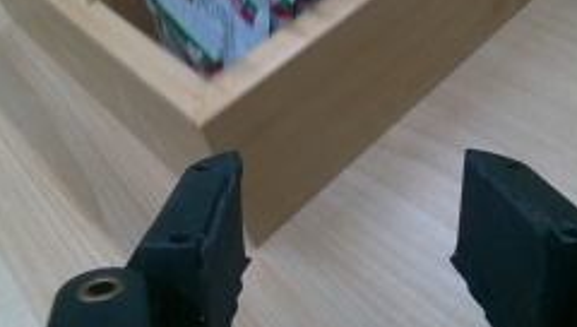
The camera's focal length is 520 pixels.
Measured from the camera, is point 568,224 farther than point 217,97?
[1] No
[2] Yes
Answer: 1
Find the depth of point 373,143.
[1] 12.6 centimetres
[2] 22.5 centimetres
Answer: 2
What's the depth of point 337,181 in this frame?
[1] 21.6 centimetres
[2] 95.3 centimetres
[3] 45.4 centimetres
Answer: 1
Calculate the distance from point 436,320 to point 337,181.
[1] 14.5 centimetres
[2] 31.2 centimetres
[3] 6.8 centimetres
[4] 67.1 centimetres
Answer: 3
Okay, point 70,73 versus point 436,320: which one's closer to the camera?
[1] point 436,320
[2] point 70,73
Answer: 1
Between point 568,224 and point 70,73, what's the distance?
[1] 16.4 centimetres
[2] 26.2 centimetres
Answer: 2
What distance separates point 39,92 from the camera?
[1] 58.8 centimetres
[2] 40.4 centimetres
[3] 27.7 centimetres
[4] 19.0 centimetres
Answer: 3
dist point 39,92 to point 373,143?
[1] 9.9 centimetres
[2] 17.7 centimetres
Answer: 2
